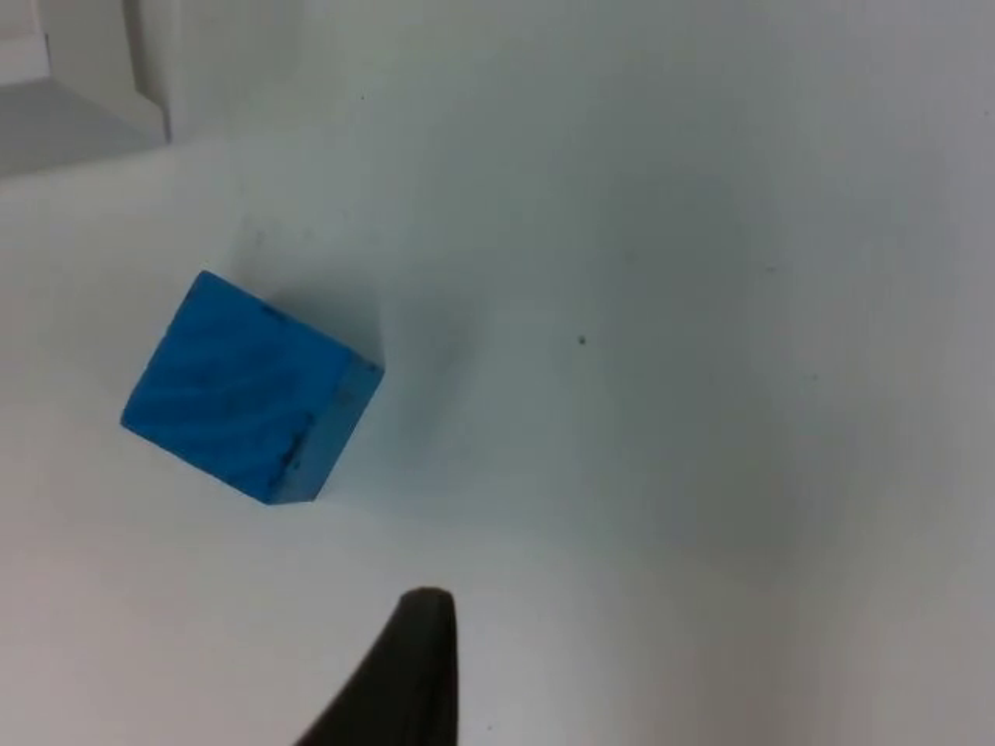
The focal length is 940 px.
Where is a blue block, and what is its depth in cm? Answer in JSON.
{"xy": [246, 392], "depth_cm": 26.3}
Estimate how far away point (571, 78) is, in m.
0.32
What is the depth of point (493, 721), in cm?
29.9
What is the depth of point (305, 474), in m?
0.28
